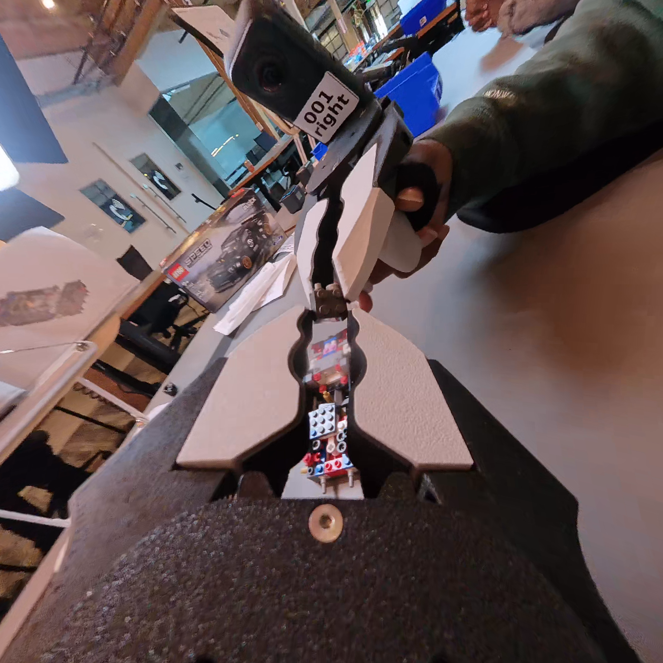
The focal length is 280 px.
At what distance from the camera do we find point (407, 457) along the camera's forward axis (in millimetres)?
64

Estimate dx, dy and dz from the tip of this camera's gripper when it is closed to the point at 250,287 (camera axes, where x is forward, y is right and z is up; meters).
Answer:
(0.447, -0.172, 0.084)

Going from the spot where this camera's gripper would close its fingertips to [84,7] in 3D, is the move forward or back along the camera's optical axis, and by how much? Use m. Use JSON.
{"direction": "forward", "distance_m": 3.565}

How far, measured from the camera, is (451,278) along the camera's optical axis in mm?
273

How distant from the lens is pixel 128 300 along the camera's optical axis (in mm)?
1775

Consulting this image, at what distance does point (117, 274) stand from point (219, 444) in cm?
43.5

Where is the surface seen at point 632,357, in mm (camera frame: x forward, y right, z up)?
(152, 165, -14)

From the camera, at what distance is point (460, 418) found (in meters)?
0.074

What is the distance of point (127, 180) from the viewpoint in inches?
182.86

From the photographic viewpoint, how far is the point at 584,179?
0.784 ft

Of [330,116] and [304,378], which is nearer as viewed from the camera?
[330,116]

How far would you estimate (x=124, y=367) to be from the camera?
3.704 meters

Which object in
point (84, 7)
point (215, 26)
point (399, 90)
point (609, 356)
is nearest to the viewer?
point (609, 356)

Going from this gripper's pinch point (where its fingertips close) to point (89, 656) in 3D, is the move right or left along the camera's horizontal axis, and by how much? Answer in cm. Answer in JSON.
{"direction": "left", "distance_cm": 3.0}

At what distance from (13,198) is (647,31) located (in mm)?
791

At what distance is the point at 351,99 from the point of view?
18.8 centimetres

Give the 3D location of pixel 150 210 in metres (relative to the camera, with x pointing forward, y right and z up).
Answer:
(4.849, -3.151, 2.104)

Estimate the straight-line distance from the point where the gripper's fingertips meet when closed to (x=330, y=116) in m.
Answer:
0.152

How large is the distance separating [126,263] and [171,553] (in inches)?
129.69

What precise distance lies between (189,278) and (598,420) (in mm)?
664

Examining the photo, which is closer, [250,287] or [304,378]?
[304,378]

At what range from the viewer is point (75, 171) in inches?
160.20

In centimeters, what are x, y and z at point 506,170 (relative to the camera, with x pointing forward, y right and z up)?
(22.8, 14.3, 13.2)

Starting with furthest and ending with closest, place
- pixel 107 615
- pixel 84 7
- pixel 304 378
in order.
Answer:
pixel 84 7 → pixel 304 378 → pixel 107 615

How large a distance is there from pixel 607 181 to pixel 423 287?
0.549ft

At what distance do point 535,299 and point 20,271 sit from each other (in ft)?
1.762

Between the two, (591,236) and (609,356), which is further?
(591,236)
